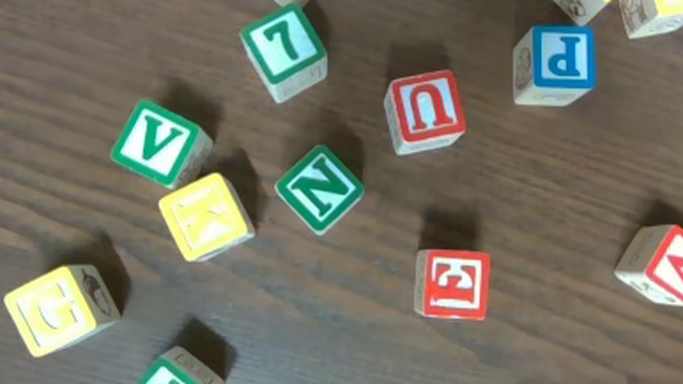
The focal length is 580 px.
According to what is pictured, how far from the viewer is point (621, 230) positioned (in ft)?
0.95

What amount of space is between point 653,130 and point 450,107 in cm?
12.0

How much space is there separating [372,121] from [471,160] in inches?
2.13

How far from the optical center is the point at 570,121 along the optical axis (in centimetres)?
29.6

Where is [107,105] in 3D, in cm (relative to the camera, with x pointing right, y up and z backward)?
(-11.4, 4.2, -29.1)

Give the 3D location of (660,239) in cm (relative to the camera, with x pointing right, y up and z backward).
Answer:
(15.1, -2.2, -26.2)

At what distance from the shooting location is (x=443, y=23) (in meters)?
0.30

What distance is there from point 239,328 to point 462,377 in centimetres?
11.3

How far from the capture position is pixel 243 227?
10.05 inches

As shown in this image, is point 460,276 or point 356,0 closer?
point 460,276

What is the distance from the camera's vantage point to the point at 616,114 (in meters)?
0.30

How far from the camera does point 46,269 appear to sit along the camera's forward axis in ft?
0.92

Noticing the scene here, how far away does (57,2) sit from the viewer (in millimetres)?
297

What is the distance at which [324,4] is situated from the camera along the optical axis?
300 millimetres

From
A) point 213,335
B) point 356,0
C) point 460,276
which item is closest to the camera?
point 460,276

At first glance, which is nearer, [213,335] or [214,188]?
[214,188]

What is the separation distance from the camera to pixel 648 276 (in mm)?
258

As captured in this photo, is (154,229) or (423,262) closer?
(423,262)

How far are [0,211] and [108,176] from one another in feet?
0.17

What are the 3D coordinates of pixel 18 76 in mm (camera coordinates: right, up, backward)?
(-156, 55, -292)

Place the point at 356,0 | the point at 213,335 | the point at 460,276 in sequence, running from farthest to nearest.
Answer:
the point at 356,0, the point at 213,335, the point at 460,276

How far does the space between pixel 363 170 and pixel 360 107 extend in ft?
0.11

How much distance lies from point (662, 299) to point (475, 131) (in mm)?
124
